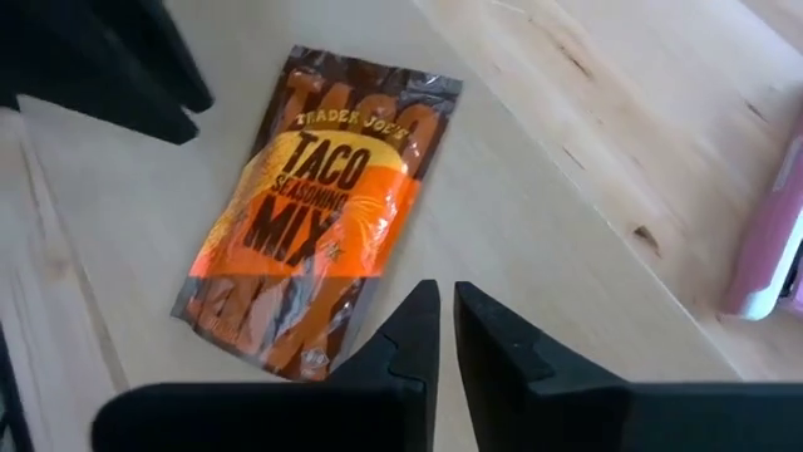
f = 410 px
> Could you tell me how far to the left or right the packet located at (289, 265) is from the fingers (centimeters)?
Left: 5.3cm.
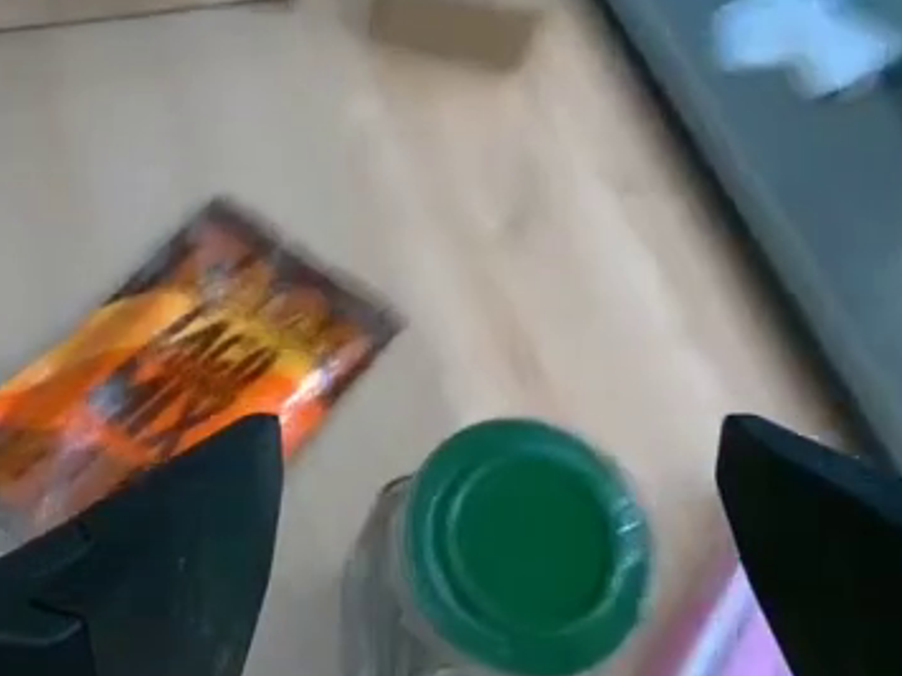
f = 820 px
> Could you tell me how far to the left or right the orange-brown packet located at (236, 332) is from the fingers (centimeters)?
Left: 7.0cm.
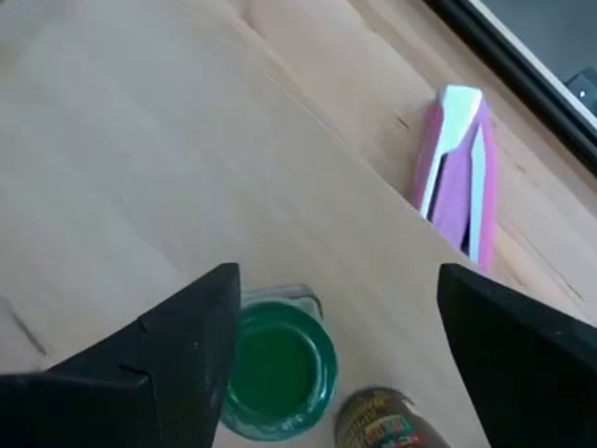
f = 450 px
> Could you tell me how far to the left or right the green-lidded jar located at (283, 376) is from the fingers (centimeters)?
Left: 1.5cm.
